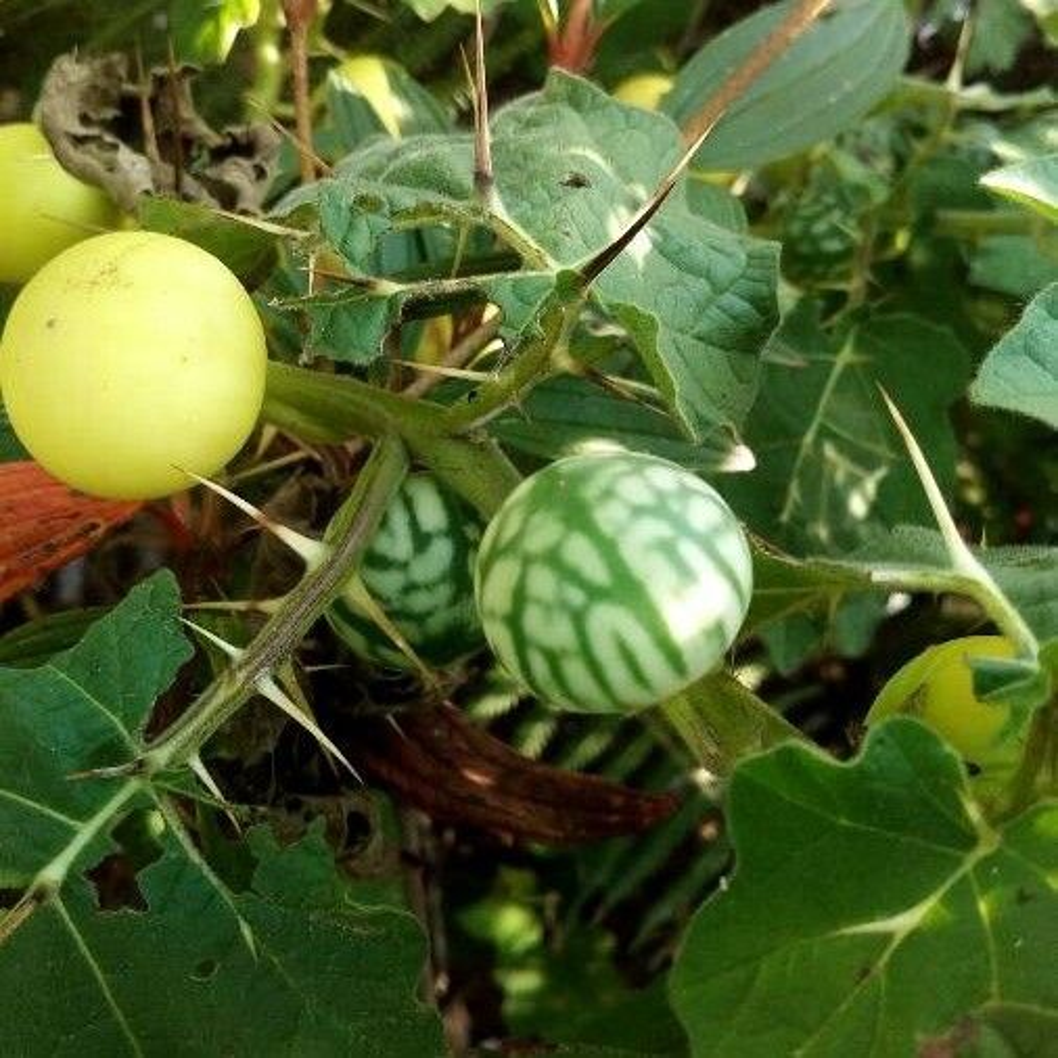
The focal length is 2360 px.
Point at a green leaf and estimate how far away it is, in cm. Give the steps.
Location: (569, 224)
Opposite edges: (364, 149), (774, 320)
Size in pixels = sqrt((774 - 364)^2 + (320 - 149)^2) = 444 px
Real size: about 5.0 cm
Depth = focal length * real size / size in pixels = 2360 * 5.0 / 444 = 26.6 cm
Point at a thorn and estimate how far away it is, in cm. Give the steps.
Location: (933, 492)
Opposite edges: (879, 385), (969, 569)
Size in pixels = sqrt((969 - 879)^2 + (569 - 385)^2) = 205 px
Real size: about 2.0 cm
Depth = focal length * real size / size in pixels = 2360 * 2.0 / 205 = 23.0 cm
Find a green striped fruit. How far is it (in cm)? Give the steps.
Location: (613, 582)
Opposite edges: (481, 617), (747, 544)
Size in pixels = sqrt((747 - 481)^2 + (617 - 544)^2) = 276 px
Real size: about 2.7 cm
Depth = focal length * real size / size in pixels = 2360 * 2.7 / 276 = 23.1 cm
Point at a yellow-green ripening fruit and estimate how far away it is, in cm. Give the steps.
Location: (952, 699)
Opposite edges: (908, 663), (1019, 751)
Size in pixels = sqrt((1019 - 908)^2 + (751 - 663)^2) = 142 px
Real size: about 1.5 cm
Depth = focal length * real size / size in pixels = 2360 * 1.5 / 142 = 24.9 cm
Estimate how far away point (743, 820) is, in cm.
22.8
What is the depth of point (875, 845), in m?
0.231
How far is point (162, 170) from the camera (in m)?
0.288
